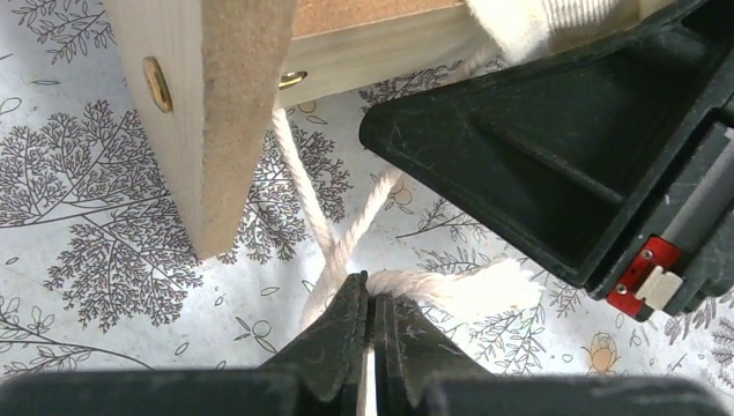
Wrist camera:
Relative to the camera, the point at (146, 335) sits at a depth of 18.1 cm.
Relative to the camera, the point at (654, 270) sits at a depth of 11.1 cm.
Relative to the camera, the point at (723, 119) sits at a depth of 10.9 cm.
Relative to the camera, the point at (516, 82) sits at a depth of 13.3 cm.
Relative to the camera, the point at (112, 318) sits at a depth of 17.9 cm.
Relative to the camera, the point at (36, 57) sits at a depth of 19.7 cm.
